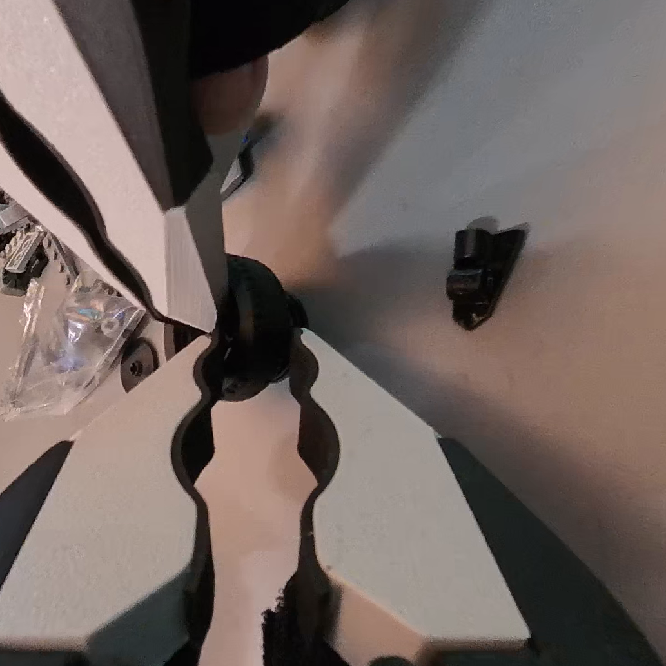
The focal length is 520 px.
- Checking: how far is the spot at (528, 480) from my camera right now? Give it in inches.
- 4.7 inches
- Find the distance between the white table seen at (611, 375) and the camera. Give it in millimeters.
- 115 millimeters
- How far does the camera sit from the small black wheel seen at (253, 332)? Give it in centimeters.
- 13.6 centimeters
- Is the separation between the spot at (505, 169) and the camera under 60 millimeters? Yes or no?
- no
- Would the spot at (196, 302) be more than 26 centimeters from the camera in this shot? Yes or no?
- no
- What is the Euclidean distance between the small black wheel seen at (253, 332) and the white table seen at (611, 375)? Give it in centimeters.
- 8.1 centimeters
